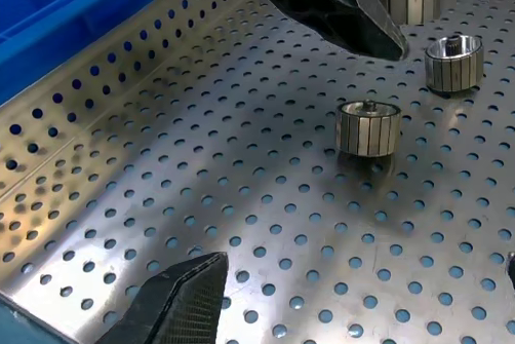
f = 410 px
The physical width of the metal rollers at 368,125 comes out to 1.4 in.
